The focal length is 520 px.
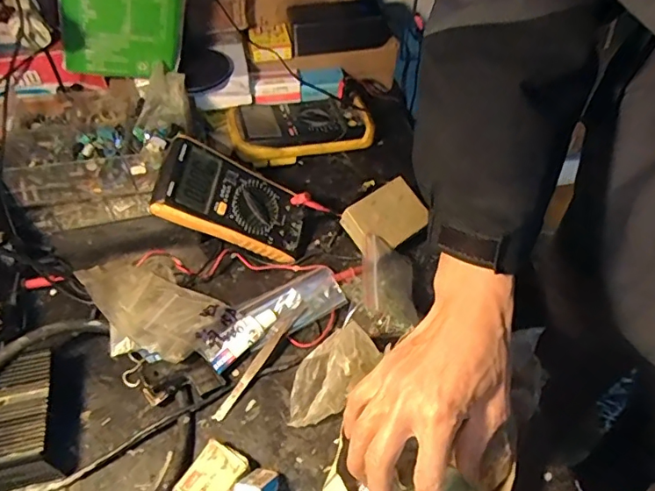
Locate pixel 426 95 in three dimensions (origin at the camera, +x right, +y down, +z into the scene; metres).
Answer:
(0.075, -0.114, 0.398)

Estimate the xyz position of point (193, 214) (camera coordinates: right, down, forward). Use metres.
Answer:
(-0.135, -0.031, 0.527)

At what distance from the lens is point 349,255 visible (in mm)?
611

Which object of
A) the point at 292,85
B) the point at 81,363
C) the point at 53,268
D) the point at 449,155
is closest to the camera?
the point at 449,155

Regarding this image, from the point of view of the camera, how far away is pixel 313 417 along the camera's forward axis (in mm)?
471

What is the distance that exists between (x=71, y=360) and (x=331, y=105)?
17.62 inches

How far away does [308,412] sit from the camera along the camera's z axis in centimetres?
47.0

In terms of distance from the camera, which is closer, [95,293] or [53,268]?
[95,293]

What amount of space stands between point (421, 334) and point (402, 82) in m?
0.529

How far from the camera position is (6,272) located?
550mm

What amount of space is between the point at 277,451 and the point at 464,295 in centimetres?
22.6

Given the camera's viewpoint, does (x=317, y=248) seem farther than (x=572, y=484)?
Yes

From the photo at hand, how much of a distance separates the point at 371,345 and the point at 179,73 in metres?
0.400

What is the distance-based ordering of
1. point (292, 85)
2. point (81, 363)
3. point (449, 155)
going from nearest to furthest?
point (449, 155), point (81, 363), point (292, 85)

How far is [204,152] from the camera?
541mm

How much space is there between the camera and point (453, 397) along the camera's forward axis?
14.15 inches

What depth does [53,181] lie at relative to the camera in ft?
1.930

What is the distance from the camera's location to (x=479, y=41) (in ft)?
1.229

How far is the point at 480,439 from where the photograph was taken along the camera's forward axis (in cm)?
38.9

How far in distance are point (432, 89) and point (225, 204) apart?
251mm

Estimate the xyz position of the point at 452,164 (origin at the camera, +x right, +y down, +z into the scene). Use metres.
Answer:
(0.091, -0.059, 0.382)

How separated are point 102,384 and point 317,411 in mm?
219

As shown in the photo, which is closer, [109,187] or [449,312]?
[449,312]
